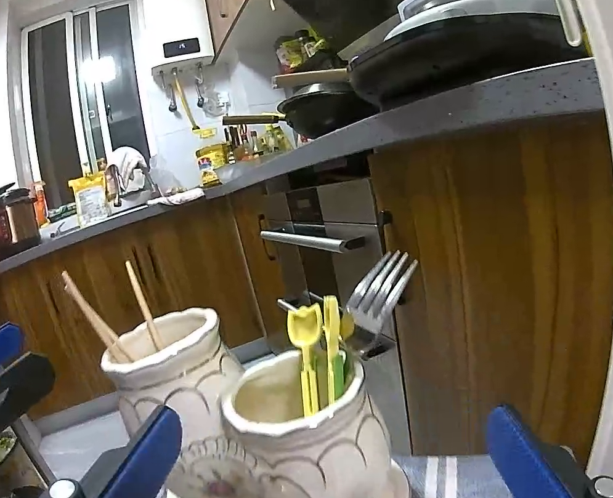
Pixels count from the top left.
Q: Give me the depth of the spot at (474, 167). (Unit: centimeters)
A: 38.6 cm.
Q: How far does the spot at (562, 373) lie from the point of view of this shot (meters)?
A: 0.321 m.
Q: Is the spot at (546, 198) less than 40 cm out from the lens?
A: Yes.
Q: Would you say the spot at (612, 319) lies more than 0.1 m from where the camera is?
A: Yes.
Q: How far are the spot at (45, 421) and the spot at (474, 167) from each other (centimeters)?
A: 181.4 cm.
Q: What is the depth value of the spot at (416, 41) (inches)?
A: 13.7 in.
